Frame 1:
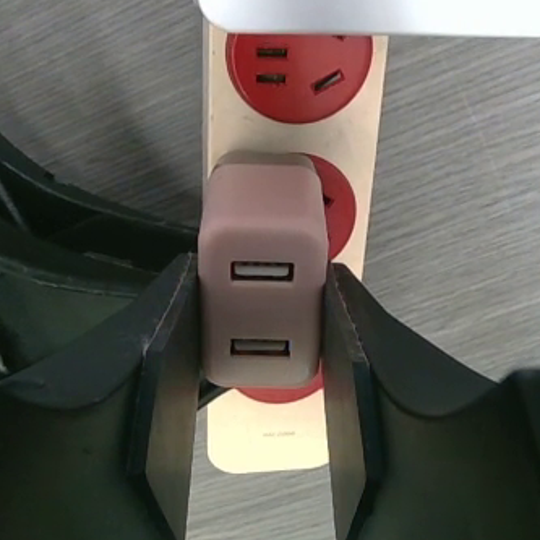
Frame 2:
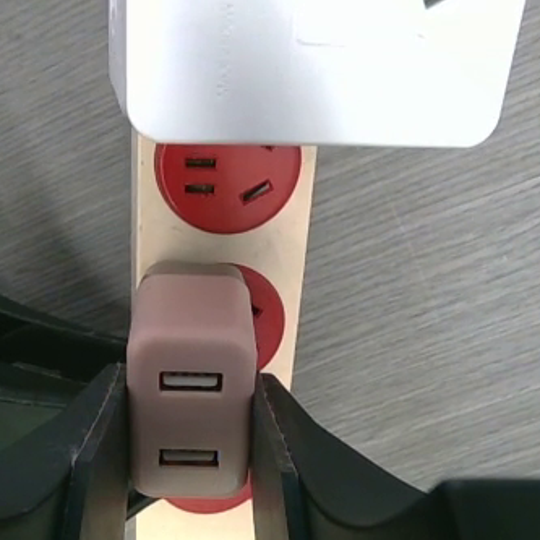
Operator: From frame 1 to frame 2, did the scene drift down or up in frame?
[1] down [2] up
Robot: 1
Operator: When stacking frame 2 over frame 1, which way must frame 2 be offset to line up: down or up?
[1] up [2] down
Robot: 1
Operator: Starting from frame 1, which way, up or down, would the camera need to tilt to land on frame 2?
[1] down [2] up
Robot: 2
